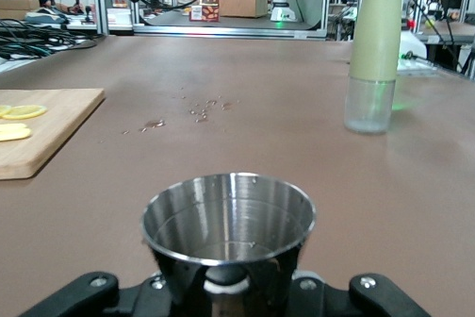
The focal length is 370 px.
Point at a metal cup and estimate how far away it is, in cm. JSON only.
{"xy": [224, 235], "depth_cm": 13.6}
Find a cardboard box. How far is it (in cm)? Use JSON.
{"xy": [7, 8], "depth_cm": 242.3}
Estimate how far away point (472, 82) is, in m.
0.984
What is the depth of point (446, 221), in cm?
35.4
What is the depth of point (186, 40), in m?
1.635
